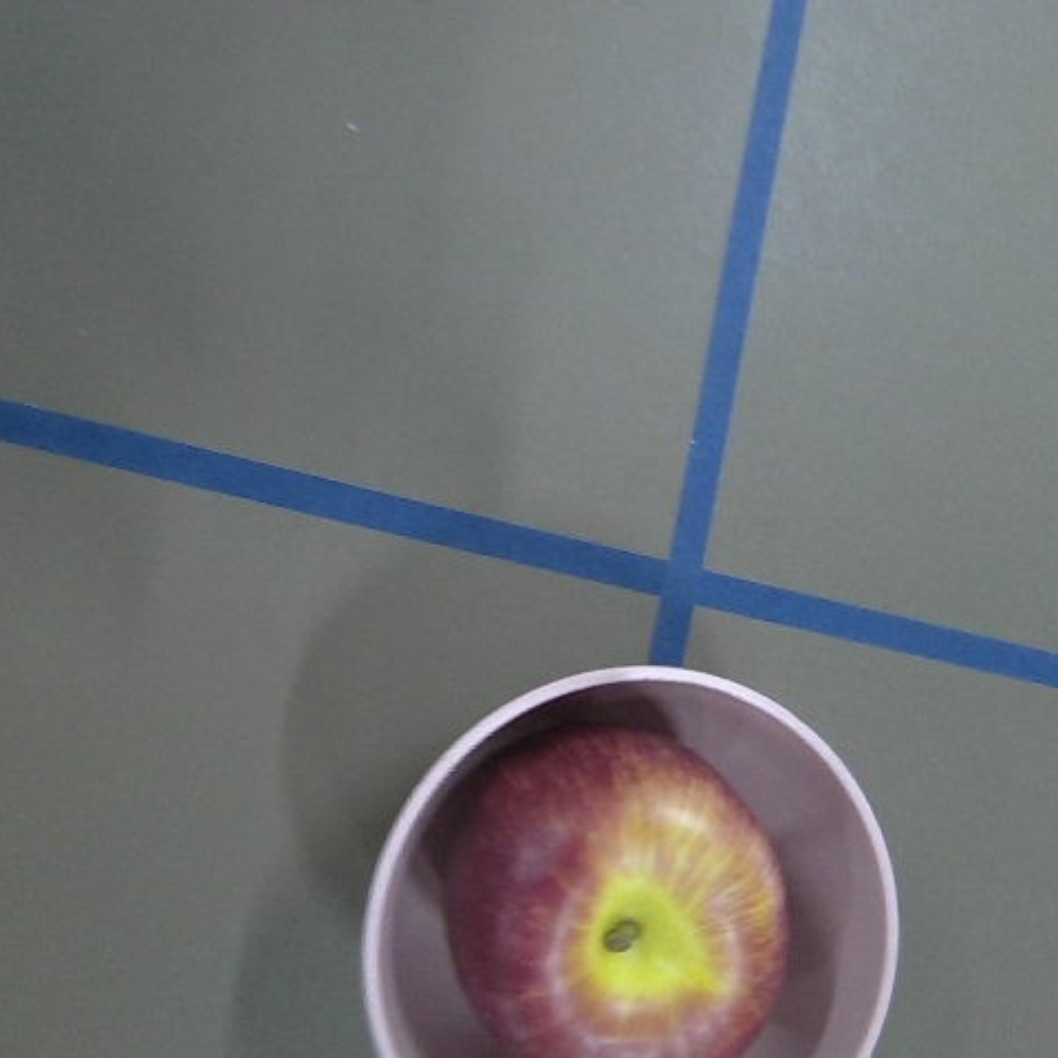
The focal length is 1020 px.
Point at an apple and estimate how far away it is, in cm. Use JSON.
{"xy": [613, 904], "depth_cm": 22.3}
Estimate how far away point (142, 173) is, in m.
0.26
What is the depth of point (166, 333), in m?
0.26
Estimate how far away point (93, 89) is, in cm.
25.8
